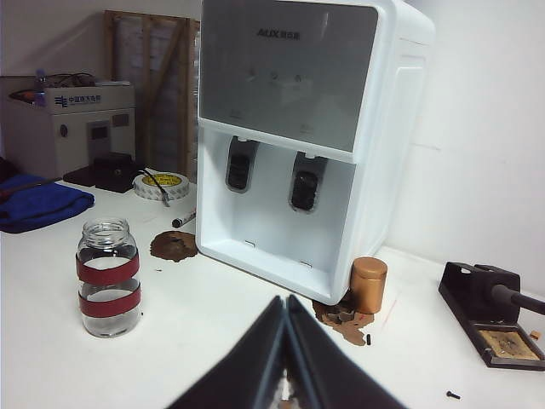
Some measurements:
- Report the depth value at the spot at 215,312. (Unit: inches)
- Roughly 19.8 in
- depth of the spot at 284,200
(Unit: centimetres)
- Roughly 56.5 cm
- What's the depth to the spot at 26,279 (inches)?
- Roughly 20.7 in
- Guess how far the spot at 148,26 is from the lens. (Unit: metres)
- Roughly 2.278 m
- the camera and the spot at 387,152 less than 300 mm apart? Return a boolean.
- False
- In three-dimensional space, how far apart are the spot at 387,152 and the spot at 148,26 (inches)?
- Roughly 86.6 in
